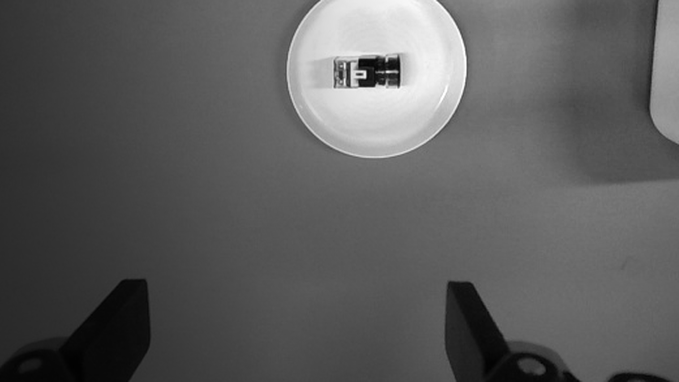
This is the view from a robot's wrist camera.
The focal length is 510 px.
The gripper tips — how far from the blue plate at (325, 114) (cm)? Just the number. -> 38.9
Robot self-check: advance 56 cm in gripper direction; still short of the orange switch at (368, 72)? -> No
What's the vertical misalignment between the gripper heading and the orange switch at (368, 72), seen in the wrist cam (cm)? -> 7.8 up
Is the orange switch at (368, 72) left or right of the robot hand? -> right
